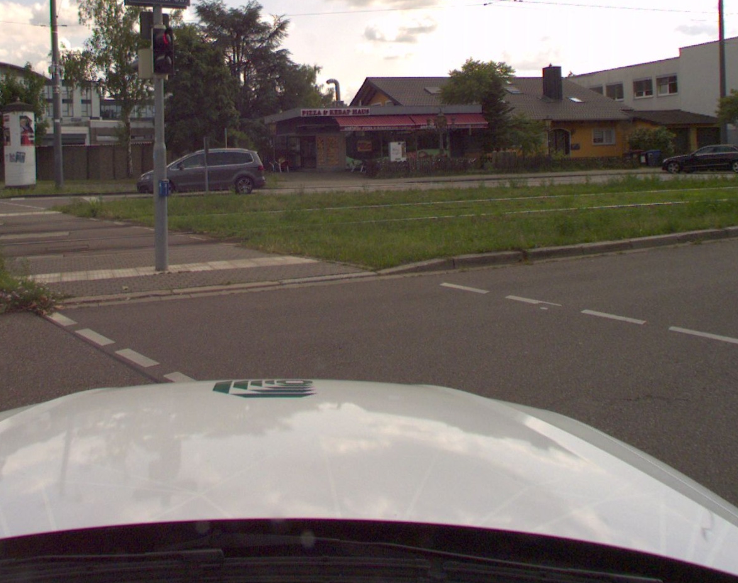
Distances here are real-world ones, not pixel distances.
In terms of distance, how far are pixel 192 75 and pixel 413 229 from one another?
23663 millimetres

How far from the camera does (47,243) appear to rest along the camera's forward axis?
9872 mm

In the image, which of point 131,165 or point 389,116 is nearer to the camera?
point 131,165

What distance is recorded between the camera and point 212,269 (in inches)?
287

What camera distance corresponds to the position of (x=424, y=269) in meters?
7.66

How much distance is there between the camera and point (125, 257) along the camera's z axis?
8.13 meters

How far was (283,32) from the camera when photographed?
6187 centimetres

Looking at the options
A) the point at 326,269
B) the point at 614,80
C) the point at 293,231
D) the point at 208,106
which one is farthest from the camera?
the point at 614,80

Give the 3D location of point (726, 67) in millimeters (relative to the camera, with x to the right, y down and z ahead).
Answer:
(27294, -17386, 50691)

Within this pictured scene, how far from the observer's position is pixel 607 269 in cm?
792

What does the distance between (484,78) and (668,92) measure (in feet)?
83.5

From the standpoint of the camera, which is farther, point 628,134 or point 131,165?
point 628,134

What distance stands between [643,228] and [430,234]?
10.3 feet

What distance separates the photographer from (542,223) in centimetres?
1090

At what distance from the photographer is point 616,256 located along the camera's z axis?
28.4ft

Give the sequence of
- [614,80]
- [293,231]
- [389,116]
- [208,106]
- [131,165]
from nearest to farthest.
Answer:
1. [293,231]
2. [208,106]
3. [131,165]
4. [389,116]
5. [614,80]

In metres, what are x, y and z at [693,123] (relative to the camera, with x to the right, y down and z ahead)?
(22.73, -12.09, 47.05)

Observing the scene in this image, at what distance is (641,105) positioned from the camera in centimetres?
5862

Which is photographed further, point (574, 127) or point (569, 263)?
point (574, 127)

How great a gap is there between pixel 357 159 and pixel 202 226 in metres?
27.2

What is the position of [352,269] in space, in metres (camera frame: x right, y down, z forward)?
(-0.23, -0.25, 7.49)

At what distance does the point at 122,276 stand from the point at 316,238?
3402mm

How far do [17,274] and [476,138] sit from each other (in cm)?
3624
